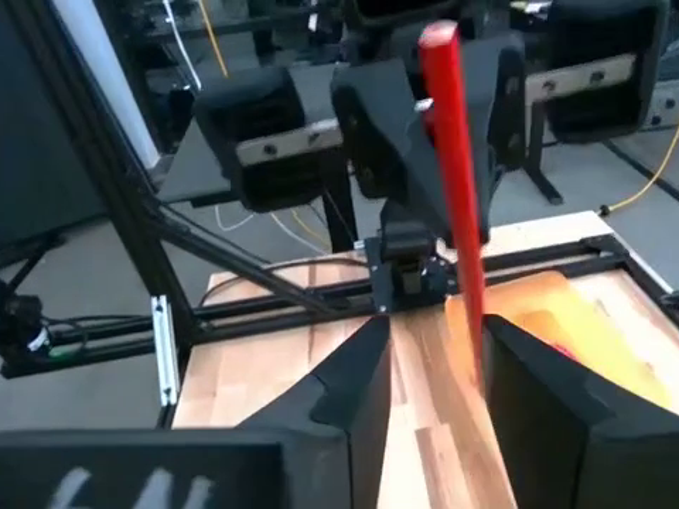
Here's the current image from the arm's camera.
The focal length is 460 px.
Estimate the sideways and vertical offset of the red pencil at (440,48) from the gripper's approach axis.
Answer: Left: 0.2 centimetres, then up: 6.2 centimetres
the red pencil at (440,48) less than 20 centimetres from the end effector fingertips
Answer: Yes
